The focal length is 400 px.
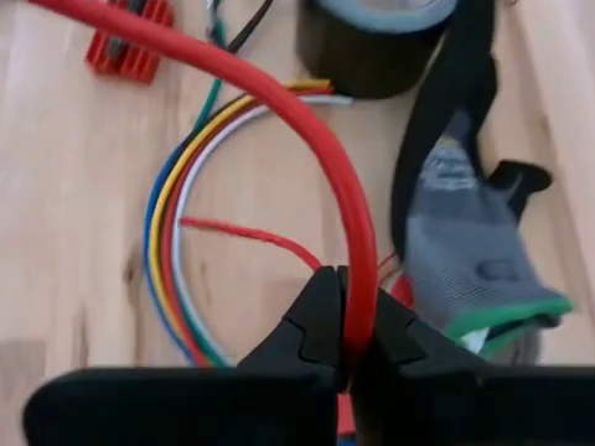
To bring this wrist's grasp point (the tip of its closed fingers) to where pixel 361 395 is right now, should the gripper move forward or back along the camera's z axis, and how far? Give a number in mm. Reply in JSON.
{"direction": "back", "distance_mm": 31}

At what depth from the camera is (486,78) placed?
10.43 inches

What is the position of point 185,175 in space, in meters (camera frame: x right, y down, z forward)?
(-0.075, -0.032, 0.268)

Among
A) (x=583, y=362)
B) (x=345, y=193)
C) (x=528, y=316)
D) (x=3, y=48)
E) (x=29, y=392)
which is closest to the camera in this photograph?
(x=345, y=193)

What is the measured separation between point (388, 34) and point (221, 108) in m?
0.117

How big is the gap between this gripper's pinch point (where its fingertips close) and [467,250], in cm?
11.3

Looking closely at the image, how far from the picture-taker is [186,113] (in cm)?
28.6

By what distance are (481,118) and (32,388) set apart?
32.7cm

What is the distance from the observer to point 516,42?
0.316 m

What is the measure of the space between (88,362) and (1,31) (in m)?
0.253

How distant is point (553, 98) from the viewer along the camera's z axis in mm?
304

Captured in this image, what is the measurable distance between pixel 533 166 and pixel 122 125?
28.5cm

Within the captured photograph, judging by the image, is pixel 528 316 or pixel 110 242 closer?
pixel 528 316

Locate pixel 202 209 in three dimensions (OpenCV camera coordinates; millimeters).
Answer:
(-63, -9, 268)

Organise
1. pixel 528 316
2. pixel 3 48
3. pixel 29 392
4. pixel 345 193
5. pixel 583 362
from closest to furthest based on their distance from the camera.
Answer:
pixel 345 193 → pixel 528 316 → pixel 29 392 → pixel 583 362 → pixel 3 48

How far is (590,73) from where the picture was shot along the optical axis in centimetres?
31.1

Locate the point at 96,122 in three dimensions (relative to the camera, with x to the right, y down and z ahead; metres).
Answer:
(-0.142, -0.071, 0.281)

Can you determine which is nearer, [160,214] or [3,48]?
[160,214]

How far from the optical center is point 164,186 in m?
0.261

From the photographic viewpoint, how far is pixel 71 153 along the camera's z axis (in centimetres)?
27.4

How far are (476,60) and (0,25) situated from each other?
337 millimetres

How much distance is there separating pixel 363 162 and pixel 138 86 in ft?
0.566

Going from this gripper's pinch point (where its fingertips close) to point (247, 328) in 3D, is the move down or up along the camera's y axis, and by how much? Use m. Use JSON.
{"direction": "down", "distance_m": 0.048}

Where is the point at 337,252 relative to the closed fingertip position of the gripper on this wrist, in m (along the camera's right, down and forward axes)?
(0.017, 0.001, 0.156)

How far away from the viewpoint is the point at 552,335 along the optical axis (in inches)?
10.20

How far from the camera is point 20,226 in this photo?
0.260 metres

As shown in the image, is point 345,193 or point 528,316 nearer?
point 345,193
